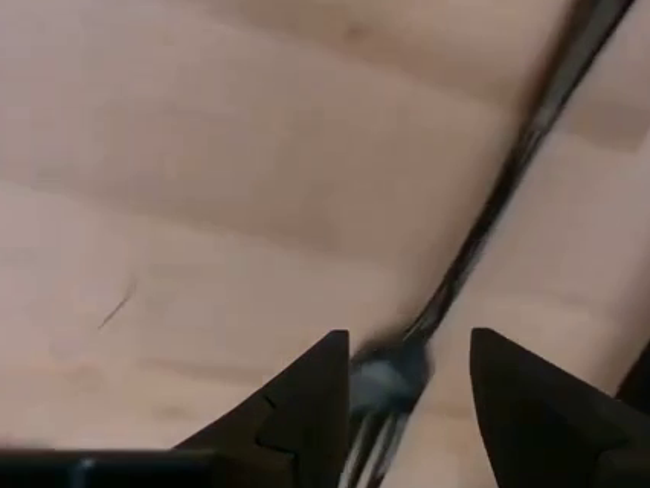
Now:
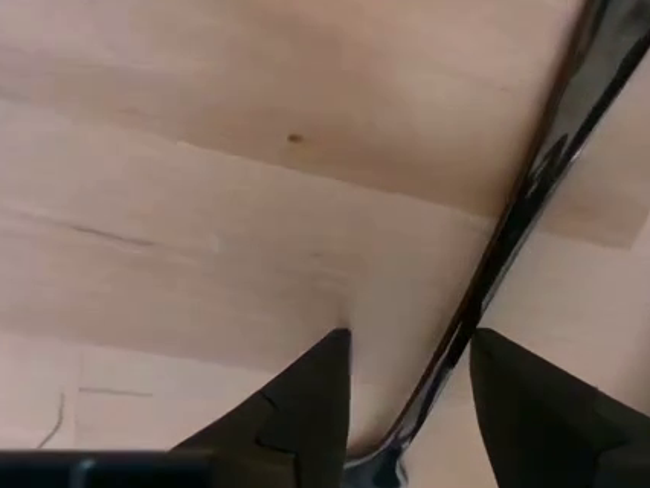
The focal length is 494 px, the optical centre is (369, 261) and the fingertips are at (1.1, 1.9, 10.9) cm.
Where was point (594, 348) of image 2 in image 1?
[603, 249]
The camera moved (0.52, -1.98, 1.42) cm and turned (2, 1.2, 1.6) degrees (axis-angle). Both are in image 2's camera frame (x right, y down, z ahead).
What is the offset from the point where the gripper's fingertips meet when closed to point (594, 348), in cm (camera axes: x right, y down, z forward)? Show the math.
Same point in image 1: (603, 249)
Lens distortion: small
Corrected for the turn = (603, 249) rotated by (-2, -1.2, -1.6) degrees = (590, 260)
Disparity in y = 260 − 348 = -88 px
Pixels from centre = 260 − 261 = -1 px
Depth = (focal length × move down − pixels from centre × move ahead) / disparity = (494 × (-1.98) − (-1) × 1.42) / (-88) = (-978.12 − (-1.42)) / (-88) = -976.7 / (-88) = 11.1 cm
Right of the camera = (x − centre x) × depth / focal length = (594 − 369) × 11.1 / 494 = 5.1 cm
Down from the camera = (y − centre y) × depth / focal length = (348 − 261) × 11.1 / 494 = 2.0 cm
Offset = (right, down, depth) − fingertips = (5.1, 2.0, 11.1) − (1.1, 1.9, 10.9) = (4.0, 0.1, 0.2) cm
Would closing now pinch that exact spot? maybe
